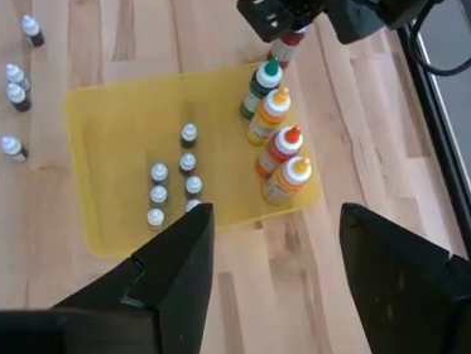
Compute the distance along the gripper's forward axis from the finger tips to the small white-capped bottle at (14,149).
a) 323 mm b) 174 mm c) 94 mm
a
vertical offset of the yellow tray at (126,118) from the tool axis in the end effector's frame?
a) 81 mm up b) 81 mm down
b
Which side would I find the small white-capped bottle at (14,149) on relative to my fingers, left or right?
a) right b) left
b
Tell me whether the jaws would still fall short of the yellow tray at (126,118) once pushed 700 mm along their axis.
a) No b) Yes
a
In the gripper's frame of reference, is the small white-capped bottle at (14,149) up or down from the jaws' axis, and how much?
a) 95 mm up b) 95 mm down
b
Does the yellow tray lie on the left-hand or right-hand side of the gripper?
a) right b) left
b
